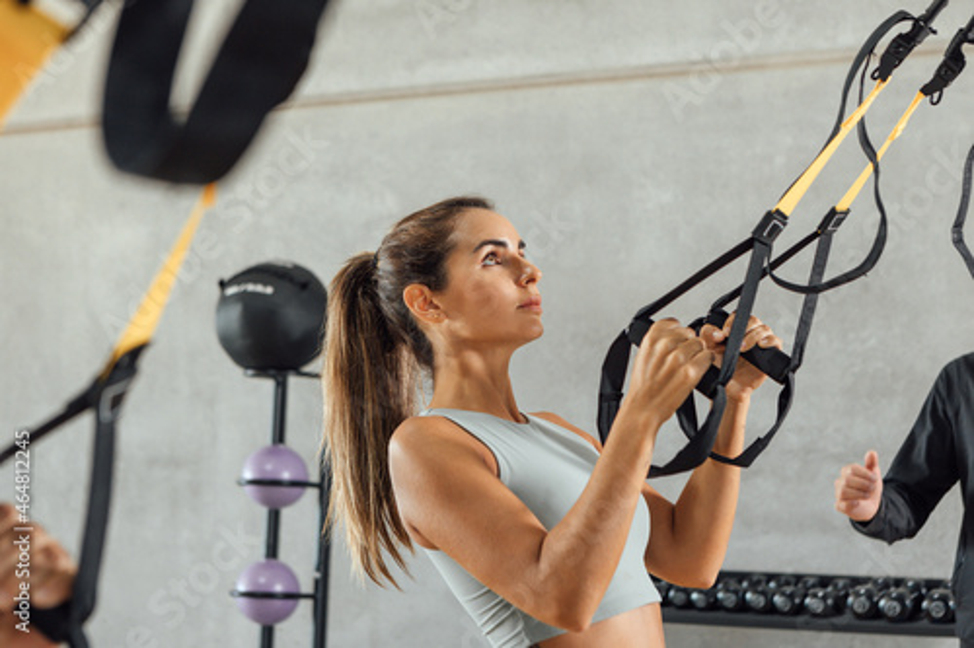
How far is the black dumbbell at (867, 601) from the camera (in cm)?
345.7
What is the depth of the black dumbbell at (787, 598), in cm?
356.8
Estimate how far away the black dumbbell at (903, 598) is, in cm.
342.2
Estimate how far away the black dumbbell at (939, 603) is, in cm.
336.1
